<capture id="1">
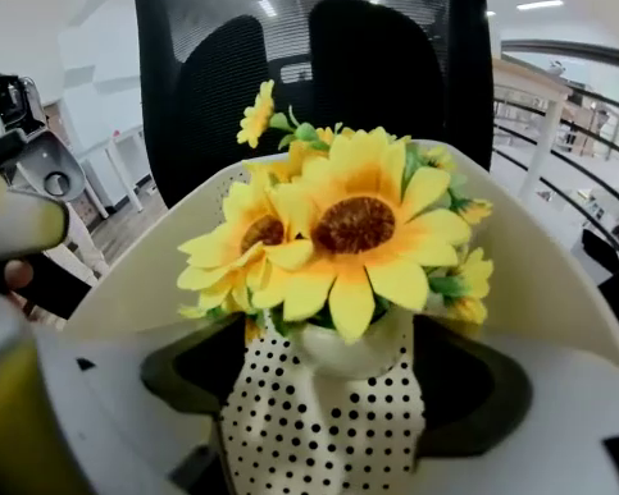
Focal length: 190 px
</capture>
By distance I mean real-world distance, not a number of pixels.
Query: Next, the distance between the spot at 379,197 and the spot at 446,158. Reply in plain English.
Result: The distance of the spot at 379,197 from the spot at 446,158 is about 0.08 m.
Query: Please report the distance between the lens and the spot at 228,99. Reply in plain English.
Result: From the viewpoint of this photo, the spot at 228,99 is 0.18 m away.
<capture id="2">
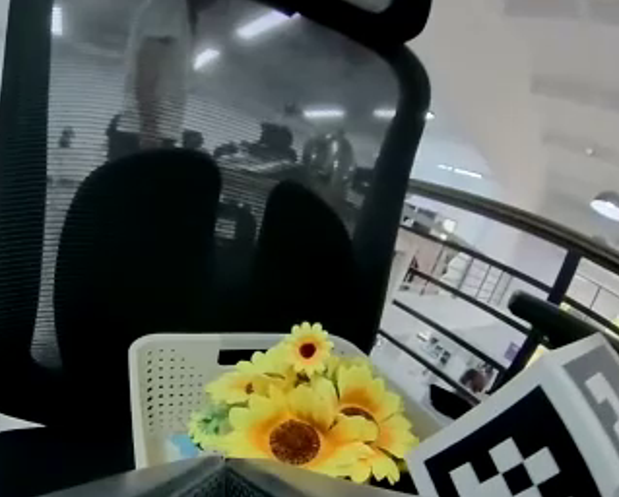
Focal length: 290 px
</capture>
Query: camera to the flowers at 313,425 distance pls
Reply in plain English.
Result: The distance between the lens and the flowers at 313,425 is 0.18 m.
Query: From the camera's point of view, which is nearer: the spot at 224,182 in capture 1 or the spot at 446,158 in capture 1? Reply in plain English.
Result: Of the spot at 224,182 in capture 1 and the spot at 446,158 in capture 1, the shallower in depth is the spot at 446,158 in capture 1.
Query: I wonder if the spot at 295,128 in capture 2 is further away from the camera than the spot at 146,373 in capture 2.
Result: Yes
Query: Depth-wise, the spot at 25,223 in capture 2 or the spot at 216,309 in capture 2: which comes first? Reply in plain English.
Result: Comparing the spot at 25,223 in capture 2 and the spot at 216,309 in capture 2, the smaller distance from the camera belongs to the spot at 25,223 in capture 2.
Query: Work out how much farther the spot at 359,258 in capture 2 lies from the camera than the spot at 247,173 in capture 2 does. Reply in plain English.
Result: With the spot at 247,173 in capture 2 set to zero depth, the spot at 359,258 in capture 2 sits at 0.10 m.
